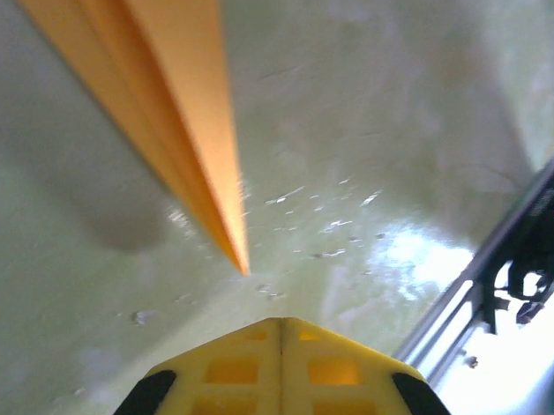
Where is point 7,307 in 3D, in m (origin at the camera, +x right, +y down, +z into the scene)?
(-0.058, 0.021, 0.074)

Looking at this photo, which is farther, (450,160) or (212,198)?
(450,160)

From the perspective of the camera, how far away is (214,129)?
0.09 metres

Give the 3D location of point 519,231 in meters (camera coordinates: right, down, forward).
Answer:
(0.190, 0.019, 0.269)

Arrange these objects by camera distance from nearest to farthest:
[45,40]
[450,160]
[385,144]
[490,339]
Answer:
[45,40] < [385,144] < [450,160] < [490,339]

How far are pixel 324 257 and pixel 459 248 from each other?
0.407ft

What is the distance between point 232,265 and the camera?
0.357ft

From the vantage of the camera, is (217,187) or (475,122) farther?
(475,122)

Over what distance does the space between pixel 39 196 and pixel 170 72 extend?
39 millimetres

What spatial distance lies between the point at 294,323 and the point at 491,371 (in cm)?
32.3

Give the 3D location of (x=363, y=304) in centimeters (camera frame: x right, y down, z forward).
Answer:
(4.0, 4.5, 16.0)

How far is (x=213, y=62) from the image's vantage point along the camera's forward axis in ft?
0.28

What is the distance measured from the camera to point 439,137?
17.1 cm

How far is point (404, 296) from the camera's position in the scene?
0.600 ft

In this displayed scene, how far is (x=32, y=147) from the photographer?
0.07m

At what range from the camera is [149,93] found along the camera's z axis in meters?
0.08

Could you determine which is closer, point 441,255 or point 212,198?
point 212,198

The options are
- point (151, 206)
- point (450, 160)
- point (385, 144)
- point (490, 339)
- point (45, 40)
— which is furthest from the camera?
point (490, 339)

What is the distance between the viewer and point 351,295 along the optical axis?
0.501 ft

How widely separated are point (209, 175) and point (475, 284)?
23.3 centimetres

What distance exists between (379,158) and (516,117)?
5.84 inches

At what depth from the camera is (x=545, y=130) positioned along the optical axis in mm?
270

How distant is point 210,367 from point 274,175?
61mm
